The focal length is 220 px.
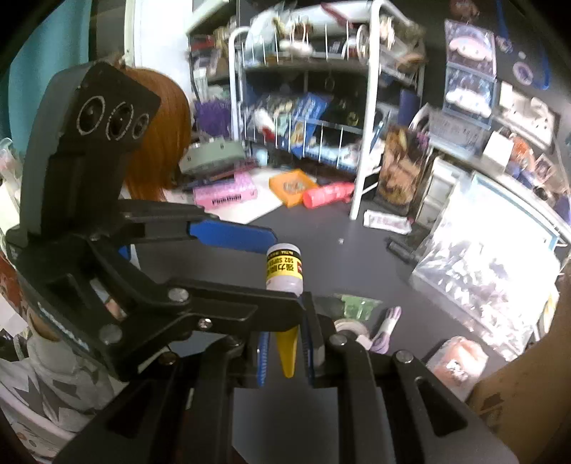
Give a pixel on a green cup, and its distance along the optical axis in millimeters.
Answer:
(359, 307), 199 millimeters

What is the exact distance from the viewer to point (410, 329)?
19.7 cm

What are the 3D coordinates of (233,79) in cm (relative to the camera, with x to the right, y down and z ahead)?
(-11.7, -37.2, 39.1)

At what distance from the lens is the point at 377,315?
0.214 meters

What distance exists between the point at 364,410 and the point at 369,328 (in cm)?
18.0

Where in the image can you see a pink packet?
(455, 364)

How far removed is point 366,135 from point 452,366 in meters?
0.295

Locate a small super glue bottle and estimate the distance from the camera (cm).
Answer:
(284,273), 12.0 cm

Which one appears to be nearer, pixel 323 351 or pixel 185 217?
pixel 323 351

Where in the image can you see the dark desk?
(357, 264)

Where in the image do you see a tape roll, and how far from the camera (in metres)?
[352, 327], 0.198 metres

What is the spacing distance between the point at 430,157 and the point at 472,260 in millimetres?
177

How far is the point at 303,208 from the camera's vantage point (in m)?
0.373

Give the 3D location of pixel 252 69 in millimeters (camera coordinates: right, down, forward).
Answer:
(-74, -392, 383)

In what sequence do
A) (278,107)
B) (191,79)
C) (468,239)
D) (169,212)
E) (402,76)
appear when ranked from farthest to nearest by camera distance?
(191,79)
(278,107)
(402,76)
(468,239)
(169,212)

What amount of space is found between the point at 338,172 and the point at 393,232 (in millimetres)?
196

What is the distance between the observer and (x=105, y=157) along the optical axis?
0.080m

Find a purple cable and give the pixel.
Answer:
(387, 323)

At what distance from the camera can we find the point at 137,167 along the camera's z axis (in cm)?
25.4

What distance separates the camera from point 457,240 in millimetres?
214

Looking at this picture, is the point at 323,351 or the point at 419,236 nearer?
the point at 323,351

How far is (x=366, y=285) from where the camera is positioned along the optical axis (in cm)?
24.7

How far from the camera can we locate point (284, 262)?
0.125m
